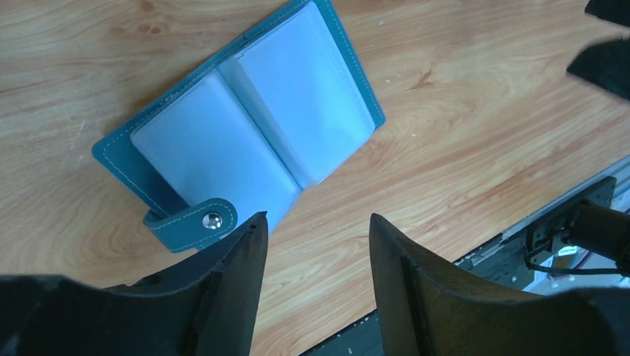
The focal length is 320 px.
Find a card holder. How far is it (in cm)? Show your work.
Position in the image: (244, 136)
Opposite edges: (146, 215), (356, 56)
Size in the image = sqrt((356 - 146)**2 + (215 - 56)**2) = 263 px
Actual size ~ 16.0 cm
Depth = focal length * actual size / size in the image = 320 * 16.0 / 263 = 19.5 cm
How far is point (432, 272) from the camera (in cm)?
8.1
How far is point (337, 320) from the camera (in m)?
0.292
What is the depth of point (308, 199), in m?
0.238
